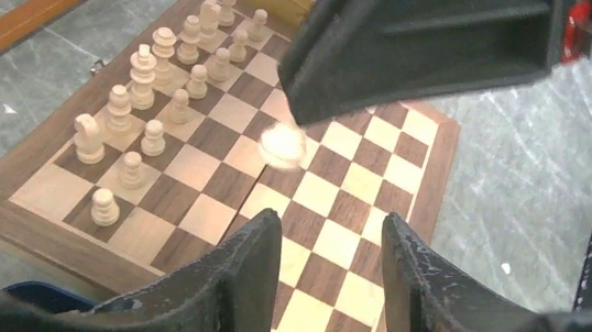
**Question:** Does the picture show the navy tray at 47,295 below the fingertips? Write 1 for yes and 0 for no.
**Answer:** 1

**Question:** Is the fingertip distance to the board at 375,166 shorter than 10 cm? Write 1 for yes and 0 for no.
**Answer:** 0

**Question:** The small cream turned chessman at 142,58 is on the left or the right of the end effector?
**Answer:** left

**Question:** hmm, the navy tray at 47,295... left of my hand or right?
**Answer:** left

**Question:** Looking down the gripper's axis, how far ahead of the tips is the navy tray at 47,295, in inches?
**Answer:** 0.7 in

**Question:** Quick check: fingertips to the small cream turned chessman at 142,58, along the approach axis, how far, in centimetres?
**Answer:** 17.1 cm

